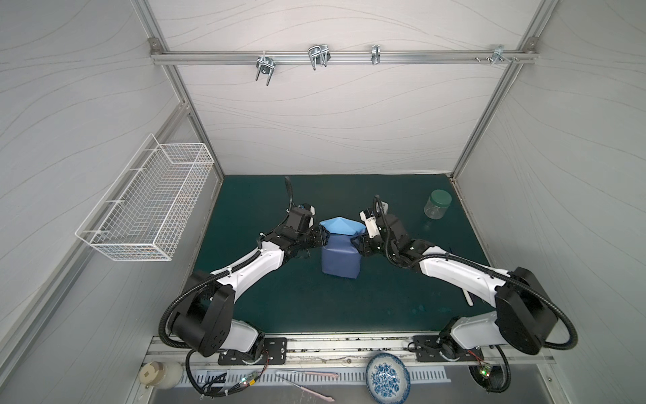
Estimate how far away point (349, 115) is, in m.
1.020
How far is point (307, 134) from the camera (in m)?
1.102
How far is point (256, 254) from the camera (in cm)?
54.6
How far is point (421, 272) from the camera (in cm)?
61.5
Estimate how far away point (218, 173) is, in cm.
122.9
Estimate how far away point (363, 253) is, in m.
0.757
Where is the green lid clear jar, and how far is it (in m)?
(436, 207), 1.027 m
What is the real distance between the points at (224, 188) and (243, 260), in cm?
78.8
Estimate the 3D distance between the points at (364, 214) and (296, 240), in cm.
23.9
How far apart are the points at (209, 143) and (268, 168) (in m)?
0.281
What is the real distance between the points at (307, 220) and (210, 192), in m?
0.728
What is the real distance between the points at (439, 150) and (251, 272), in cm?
102.6
